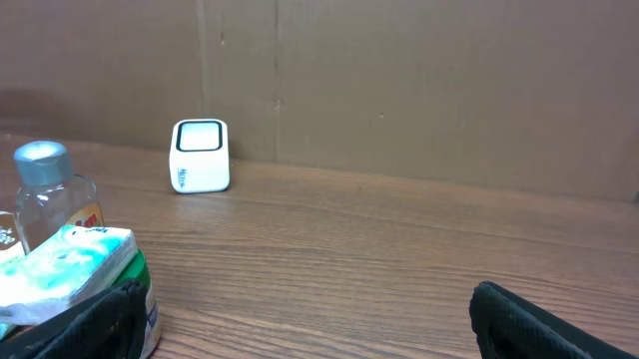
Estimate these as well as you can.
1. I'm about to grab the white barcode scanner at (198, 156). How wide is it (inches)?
3.4 inches
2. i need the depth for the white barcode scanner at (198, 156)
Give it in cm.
50.7 centimetres
